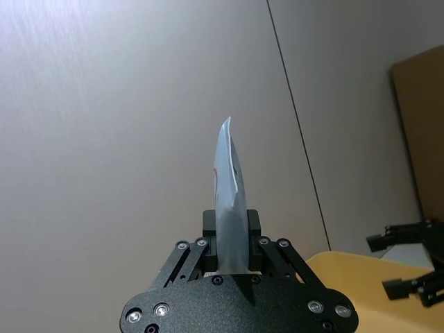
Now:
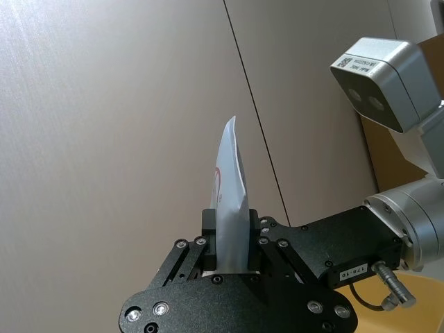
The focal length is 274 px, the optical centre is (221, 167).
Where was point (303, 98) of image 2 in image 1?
[341, 91]
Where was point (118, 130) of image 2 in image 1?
[161, 115]
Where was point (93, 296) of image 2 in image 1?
[134, 271]
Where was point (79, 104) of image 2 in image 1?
[127, 89]
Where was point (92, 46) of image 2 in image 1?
[140, 35]
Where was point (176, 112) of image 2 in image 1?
[216, 101]
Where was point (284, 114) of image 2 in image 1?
[321, 106]
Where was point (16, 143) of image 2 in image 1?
[71, 124]
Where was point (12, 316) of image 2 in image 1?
[65, 280]
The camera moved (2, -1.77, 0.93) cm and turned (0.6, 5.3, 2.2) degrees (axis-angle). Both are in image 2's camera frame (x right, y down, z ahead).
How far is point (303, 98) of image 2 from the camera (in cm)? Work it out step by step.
In image 1: (341, 91)
Lens distortion: small
Without the rotation = (341, 91) rotated by (-0.6, -5.3, -2.2) degrees = (309, 93)
Shift in x = 309 − 303 = 6 px, too small to triangulate
Depth ≈ 71.0 cm
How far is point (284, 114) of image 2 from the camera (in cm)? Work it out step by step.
In image 1: (321, 106)
Lens distortion: small
Without the rotation = (321, 106) rotated by (-0.6, -5.3, -2.2) degrees = (291, 107)
Shift in x = 291 − 284 = 7 px, too small to triangulate
Depth ≈ 66.4 cm
